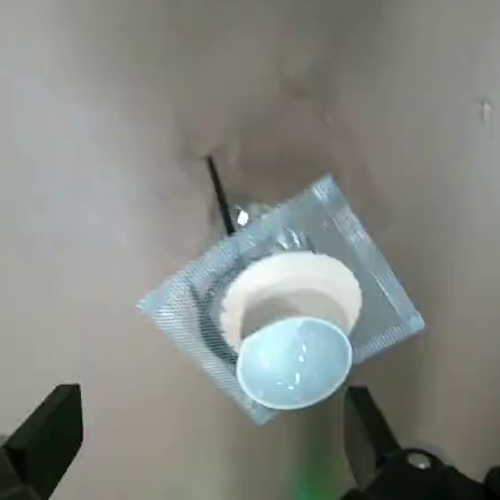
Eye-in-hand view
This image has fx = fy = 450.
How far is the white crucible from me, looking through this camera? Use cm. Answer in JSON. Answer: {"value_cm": 25.1}
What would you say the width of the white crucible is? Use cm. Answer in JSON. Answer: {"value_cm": 6.6}
